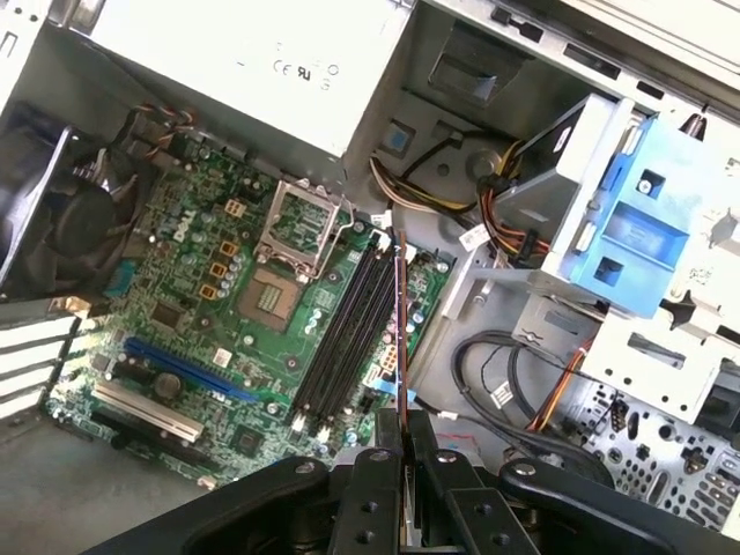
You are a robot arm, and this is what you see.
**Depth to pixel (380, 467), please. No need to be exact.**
11 centimeters

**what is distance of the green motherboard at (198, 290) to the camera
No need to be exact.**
35 centimeters

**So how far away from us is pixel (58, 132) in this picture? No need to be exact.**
22 centimeters

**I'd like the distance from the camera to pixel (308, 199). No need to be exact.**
33 centimeters

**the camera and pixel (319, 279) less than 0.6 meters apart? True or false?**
true

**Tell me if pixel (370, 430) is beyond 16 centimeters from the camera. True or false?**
true

